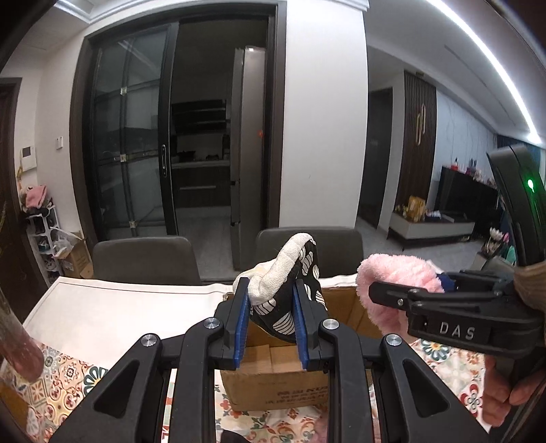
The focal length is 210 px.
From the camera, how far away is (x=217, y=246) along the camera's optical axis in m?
2.240

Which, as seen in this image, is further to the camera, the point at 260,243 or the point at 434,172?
the point at 434,172

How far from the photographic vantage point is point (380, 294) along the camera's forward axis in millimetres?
141

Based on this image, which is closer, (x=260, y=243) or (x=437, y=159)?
(x=260, y=243)

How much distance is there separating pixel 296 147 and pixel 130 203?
1236 millimetres

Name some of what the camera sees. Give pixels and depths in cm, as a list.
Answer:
- fluffy pink cloth [392, 276]: 14.0 cm
- black oven mitt [290, 290]: 11.6 cm
- brown cardboard box [273, 385]: 19.7 cm
- table [119, 307]: 42.4 cm

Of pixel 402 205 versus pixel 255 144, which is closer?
pixel 255 144

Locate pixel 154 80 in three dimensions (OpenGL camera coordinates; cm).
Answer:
(-77.2, 100.9, -95.8)

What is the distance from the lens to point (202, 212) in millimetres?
3224

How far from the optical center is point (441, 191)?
227.0cm

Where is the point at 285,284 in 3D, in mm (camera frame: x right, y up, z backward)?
(8, -29, -114)

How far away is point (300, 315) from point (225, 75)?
11.572 feet

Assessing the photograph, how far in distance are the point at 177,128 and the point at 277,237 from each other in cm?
316.8

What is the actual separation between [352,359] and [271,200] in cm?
130.7

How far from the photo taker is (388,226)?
8.314ft

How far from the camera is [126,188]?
4.069ft

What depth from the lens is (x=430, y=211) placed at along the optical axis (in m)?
2.327

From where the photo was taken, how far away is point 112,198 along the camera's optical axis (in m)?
1.253
